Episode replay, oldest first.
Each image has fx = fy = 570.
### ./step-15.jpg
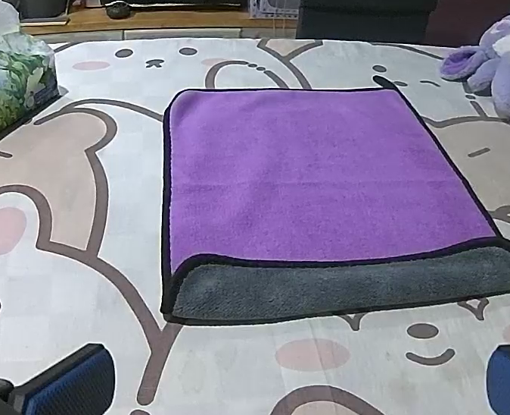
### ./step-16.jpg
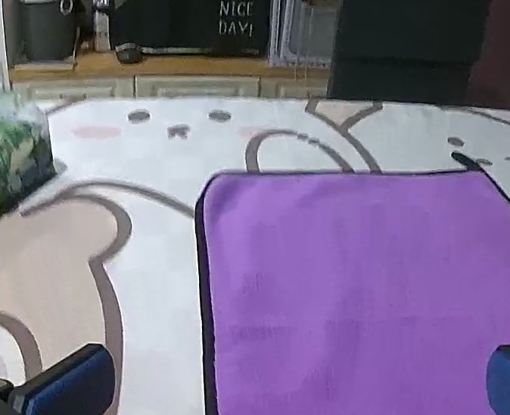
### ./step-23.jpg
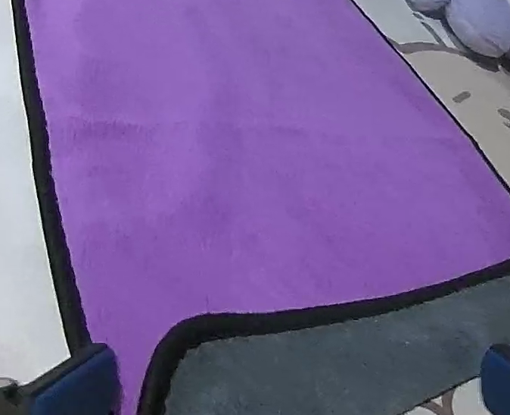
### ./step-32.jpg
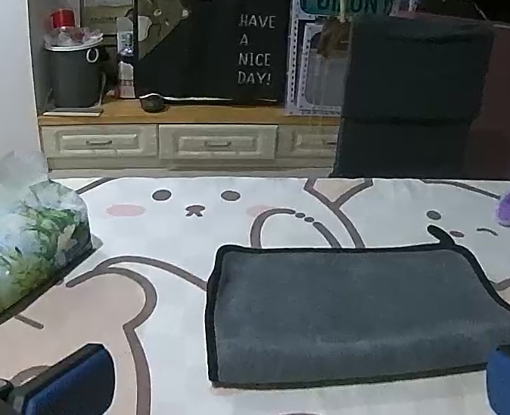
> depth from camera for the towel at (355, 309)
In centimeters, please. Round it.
53 cm
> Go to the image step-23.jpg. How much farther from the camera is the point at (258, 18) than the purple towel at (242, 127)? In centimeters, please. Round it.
9 cm
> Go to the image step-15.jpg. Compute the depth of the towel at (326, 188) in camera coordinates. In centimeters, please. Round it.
52 cm
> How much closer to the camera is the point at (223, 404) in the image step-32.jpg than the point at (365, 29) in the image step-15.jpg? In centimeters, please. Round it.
100 cm
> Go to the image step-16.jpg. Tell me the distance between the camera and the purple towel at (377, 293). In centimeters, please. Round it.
39 cm
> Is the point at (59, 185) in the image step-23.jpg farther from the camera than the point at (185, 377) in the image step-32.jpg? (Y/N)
N
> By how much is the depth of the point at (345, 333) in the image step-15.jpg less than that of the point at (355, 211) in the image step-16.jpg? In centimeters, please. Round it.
7 cm
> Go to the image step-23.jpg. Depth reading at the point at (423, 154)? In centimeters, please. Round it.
34 cm
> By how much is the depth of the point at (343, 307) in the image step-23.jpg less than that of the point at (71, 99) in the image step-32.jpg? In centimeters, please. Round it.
205 cm
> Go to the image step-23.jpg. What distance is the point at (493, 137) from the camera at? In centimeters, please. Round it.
42 cm
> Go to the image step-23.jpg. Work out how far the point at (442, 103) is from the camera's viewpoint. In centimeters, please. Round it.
40 cm
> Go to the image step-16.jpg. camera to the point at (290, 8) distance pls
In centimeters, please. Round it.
204 cm
